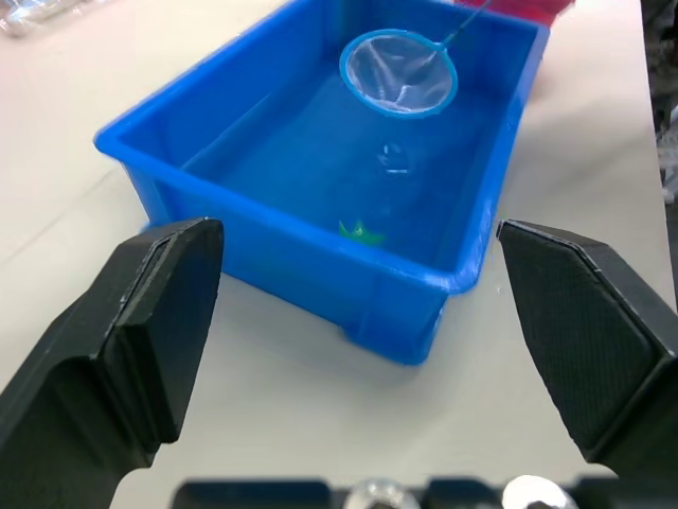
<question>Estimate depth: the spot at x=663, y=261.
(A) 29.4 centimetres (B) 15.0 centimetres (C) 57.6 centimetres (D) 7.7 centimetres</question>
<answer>A</answer>
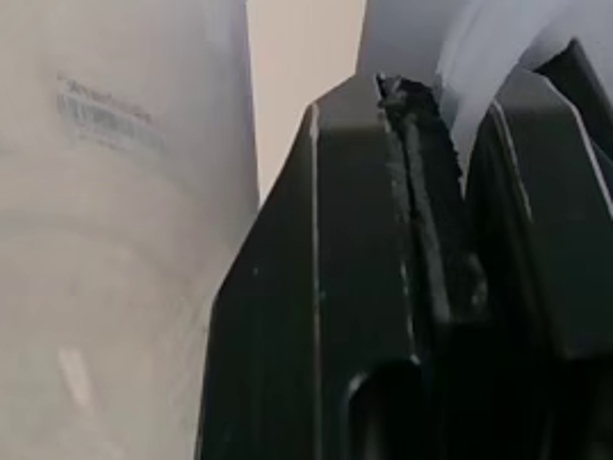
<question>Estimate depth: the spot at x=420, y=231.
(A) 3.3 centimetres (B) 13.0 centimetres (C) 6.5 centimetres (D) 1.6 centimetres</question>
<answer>C</answer>
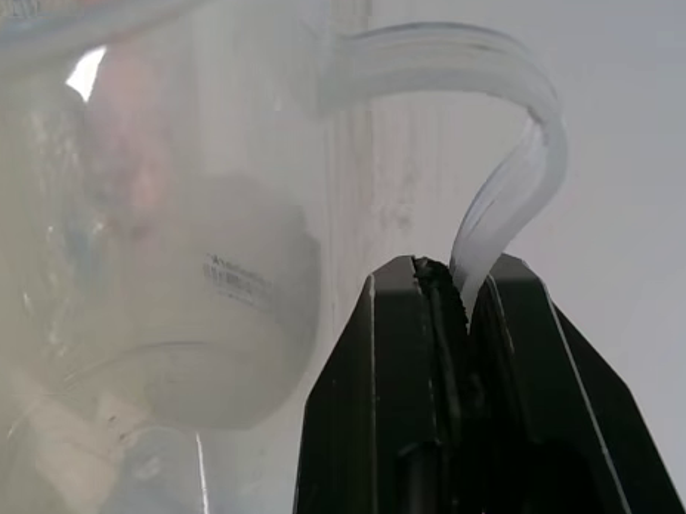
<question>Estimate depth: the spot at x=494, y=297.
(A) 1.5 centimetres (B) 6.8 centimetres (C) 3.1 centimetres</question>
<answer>B</answer>
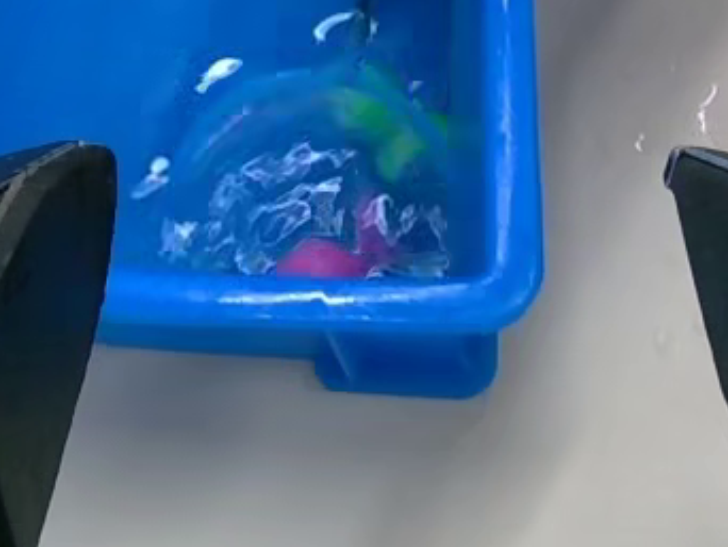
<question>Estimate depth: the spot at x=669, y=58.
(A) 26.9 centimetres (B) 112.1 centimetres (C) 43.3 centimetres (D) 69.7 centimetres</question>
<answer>A</answer>
